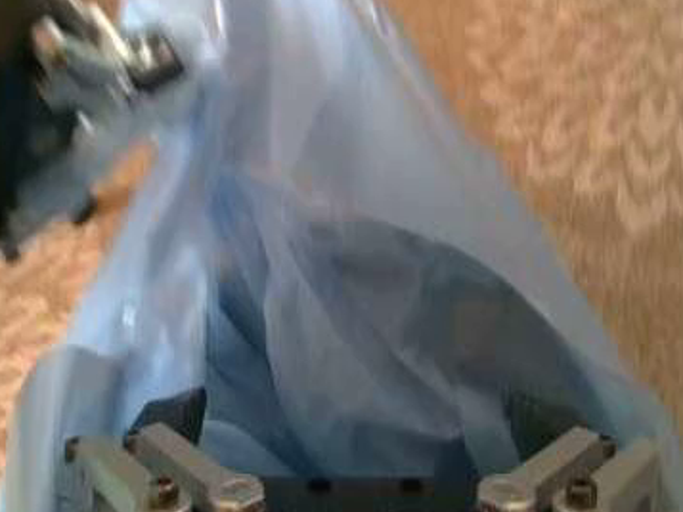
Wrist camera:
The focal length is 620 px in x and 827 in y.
So how far away from us is the surface at column 605, row 134 in this picture?
62.0 cm.
Using depth, how far is the surface at column 582, row 213 from the surface at column 605, row 134?
8.1 cm.
Give the depth of the surface at column 611, row 153 relative to the camera.
60.8 cm.
The surface at column 527, row 42 is how far from the camera?
70.8 cm.
In three-dimensional space, how far apart are the surface at column 645, row 25 and the surface at column 655, row 71?
5.9 cm.
Say whether the surface at column 630, row 21 sits closer to the lens than the surface at column 582, row 213 does. True or false?
False.
